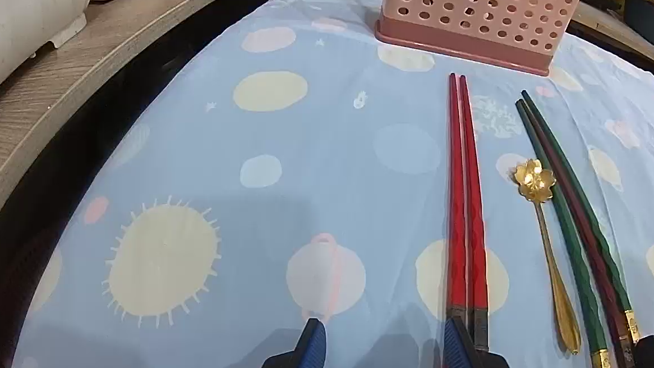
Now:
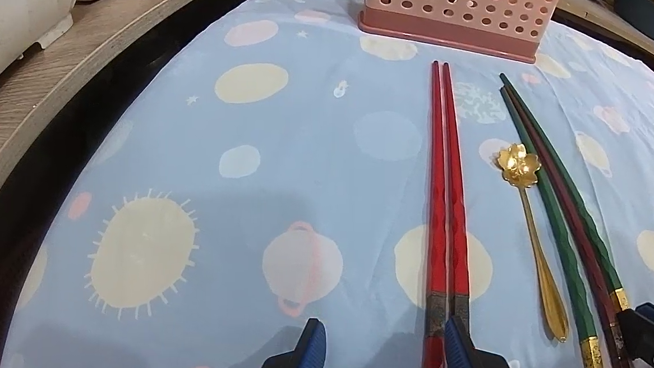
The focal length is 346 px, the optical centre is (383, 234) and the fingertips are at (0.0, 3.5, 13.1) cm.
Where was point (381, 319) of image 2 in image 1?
[402, 332]
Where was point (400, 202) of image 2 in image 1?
[420, 216]
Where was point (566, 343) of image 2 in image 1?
[578, 355]
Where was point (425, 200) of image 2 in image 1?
[445, 215]
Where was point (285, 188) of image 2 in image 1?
[304, 199]
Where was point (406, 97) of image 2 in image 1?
[424, 109]
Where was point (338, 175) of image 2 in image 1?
[359, 187]
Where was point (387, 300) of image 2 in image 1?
[409, 313]
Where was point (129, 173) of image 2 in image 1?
[146, 178]
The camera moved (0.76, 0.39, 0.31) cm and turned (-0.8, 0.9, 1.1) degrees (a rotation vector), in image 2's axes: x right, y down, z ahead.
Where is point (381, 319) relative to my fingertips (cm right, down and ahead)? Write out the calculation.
In image 1: (402, 332)
Lens distortion: too large to triangulate
Estimated depth ≈ 13.7 cm
Right of the camera = (x − centre x) × depth / focal length = (381 − 383) × 13.7 / 346 = -0.1 cm
Down from the camera = (y − centre y) × depth / focal length = (319 − 234) × 13.7 / 346 = 3.4 cm
Offset = (right, down, depth) − fingertips = (-0.1, 3.4, 13.7) − (0.0, 3.5, 13.1) = (-0.1, -0.1, 0.6) cm
Between the fingers? maybe
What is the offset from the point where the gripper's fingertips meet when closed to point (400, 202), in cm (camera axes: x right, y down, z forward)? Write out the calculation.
In image 1: (420, 216)
Lens distortion: small
Corrected for the turn = (420, 216) rotated by (0.8, -0.9, -1.1) degrees = (414, 211)
Disparity in x = 414 − 400 = 14 px
Pixels from centre = 414 − 383 = 31 px
Depth = (focal length × move right − pixels from centre × move ahead) / disparity = (346 × 0.76 − 31 × 0.31) / 14 = (262.96 − 9.61) / 14 = 253.35 / 14 = 18.1 cm
Right of the camera = (x − centre x) × depth / focal length = (400 − 383) × 18.1 / 346 = 0.9 cm
Down from the camera = (y − centre y) × depth / focal length = (202 − 234) × 18.1 / 346 = -1.7 cm
Offset = (right, down, depth) − fingertips = (0.9, -1.7, 18.1) − (0.0, 3.5, 13.1) = (0.9, -5.2, 5.0) cm
Between the fingers? no
